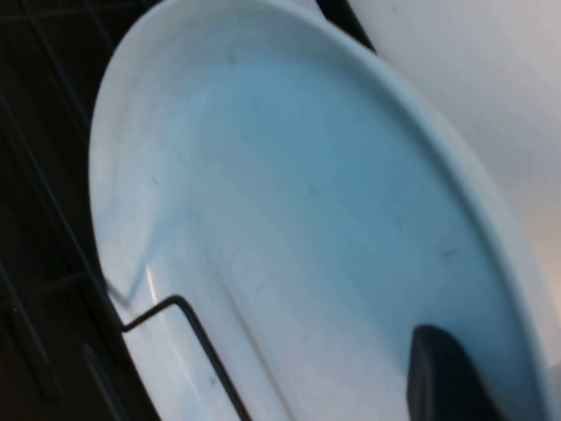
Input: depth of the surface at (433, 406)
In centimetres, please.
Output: Approx. 8.2cm
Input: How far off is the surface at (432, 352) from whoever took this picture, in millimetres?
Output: Approx. 99mm
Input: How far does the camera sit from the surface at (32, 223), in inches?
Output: Approx. 10.9in
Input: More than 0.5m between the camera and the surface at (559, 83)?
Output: No
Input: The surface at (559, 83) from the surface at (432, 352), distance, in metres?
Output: Approx. 0.160m
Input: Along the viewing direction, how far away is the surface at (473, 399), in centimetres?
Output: Approx. 8.3cm
